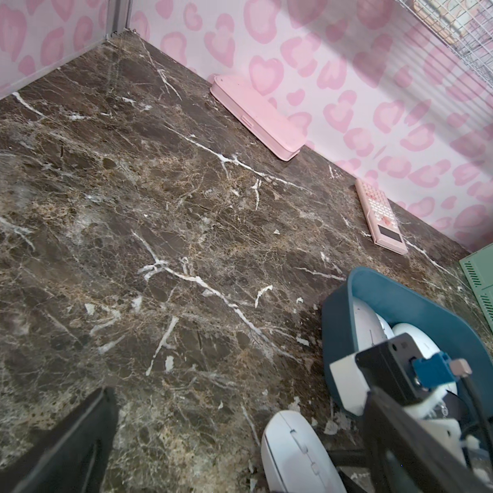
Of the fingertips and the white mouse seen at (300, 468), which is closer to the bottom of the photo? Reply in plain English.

The white mouse seen at (300, 468) is closer to the bottom edge than the fingertips.

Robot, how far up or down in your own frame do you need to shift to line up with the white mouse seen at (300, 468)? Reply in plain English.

According to the wrist camera, the white mouse seen at (300, 468) sits relative to the claw's center line at 5.8 inches down.

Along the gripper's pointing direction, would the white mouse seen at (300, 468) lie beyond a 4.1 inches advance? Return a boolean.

false

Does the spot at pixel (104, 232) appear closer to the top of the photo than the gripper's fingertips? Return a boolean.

True.

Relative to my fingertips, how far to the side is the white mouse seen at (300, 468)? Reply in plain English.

The lateral shift required before the jaws line up with the white mouse seen at (300, 468) is 1.9 inches right.

